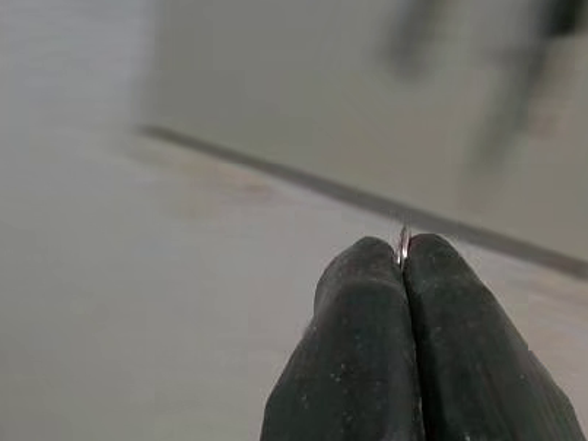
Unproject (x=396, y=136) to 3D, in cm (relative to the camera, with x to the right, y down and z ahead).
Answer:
(5.6, -4.6, 31.5)

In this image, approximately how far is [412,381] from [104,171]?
0.386m

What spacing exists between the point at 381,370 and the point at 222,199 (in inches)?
12.74

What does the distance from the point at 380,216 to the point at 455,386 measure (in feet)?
0.898

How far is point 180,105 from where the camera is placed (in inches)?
14.80

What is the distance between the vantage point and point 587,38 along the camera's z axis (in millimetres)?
261

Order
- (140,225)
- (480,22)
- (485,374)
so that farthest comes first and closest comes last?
(140,225), (480,22), (485,374)

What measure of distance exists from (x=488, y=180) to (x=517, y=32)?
0.242 ft

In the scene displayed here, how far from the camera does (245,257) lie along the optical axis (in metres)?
0.381

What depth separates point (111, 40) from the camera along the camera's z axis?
38.9cm

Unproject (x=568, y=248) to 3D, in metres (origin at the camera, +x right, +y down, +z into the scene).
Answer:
(0.141, 0.015, 0.290)

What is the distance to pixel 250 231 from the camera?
1.232ft

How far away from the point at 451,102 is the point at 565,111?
0.056m

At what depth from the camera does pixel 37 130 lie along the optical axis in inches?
17.17

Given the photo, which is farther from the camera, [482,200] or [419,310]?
[482,200]

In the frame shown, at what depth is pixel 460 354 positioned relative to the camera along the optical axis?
0.064 m

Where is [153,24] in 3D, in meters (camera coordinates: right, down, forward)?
(-0.086, -0.122, 0.371)

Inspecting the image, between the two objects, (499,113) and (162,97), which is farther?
(162,97)

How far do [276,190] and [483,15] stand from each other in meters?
0.154

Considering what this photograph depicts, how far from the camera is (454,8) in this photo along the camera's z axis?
28.4 cm

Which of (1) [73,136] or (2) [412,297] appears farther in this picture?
(1) [73,136]

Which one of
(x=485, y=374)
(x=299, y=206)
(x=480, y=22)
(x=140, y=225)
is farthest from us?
(x=140, y=225)

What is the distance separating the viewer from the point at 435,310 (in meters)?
0.071
